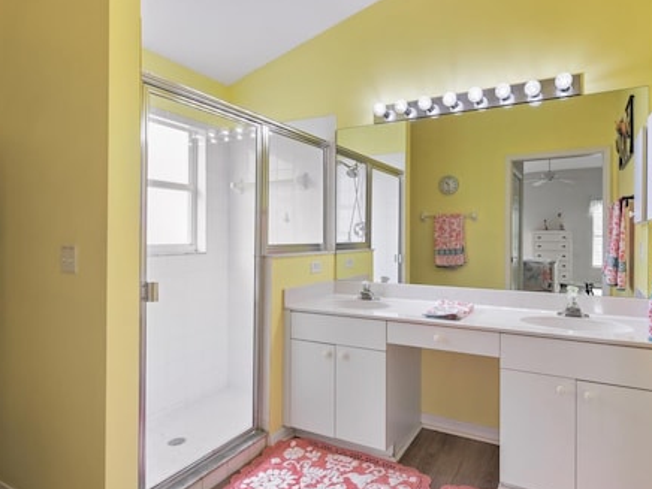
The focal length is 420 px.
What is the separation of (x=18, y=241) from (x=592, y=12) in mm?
3019

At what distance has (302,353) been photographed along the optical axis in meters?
2.52

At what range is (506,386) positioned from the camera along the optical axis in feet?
6.27

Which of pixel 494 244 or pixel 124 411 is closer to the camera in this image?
pixel 124 411

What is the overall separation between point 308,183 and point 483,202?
1.19m

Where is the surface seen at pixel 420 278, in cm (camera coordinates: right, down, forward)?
(62, 21, 267)

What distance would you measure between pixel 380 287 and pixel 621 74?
6.03 ft

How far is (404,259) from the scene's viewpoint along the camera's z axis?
8.96ft

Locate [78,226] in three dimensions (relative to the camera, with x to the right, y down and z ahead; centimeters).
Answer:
(-95, -8, 173)

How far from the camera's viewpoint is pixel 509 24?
7.45 feet

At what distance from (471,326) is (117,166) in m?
1.66

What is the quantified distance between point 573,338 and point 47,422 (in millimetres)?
2231

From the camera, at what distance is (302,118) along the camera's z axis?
10.4 ft

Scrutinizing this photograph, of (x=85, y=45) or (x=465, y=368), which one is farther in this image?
(x=465, y=368)

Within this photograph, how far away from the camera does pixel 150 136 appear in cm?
205

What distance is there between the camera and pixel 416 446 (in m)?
2.49

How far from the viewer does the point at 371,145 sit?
287 centimetres

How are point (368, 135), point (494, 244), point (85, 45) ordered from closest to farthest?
1. point (85, 45)
2. point (494, 244)
3. point (368, 135)

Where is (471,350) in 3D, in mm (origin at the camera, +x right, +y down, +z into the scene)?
(701, 496, 1978)

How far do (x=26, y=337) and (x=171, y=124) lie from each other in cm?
121

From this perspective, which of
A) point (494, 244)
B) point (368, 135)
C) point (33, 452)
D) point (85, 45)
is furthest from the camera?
point (368, 135)

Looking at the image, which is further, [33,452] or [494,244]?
[494,244]

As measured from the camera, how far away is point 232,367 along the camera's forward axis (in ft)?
9.39
